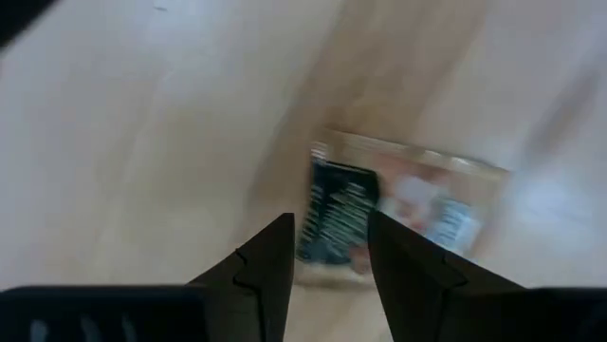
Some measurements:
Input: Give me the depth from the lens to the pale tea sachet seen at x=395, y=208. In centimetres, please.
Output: About 12.7 centimetres.
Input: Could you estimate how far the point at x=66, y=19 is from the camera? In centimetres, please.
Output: About 9.3 centimetres.
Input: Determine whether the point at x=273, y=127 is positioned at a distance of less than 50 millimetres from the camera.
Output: No.
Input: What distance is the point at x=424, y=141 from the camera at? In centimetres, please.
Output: About 11.9 centimetres.
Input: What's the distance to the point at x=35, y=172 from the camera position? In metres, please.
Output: About 0.109 metres.
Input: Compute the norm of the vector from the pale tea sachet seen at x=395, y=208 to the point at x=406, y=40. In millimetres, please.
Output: About 64 millimetres.
